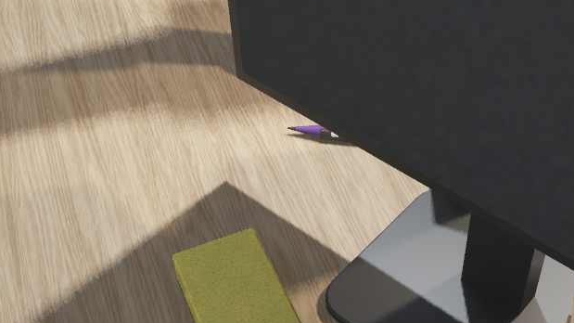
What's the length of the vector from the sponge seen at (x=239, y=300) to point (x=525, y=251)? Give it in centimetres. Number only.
21.9

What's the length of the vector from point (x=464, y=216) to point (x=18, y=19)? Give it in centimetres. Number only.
55.2

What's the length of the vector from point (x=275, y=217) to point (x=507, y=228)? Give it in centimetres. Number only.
23.5

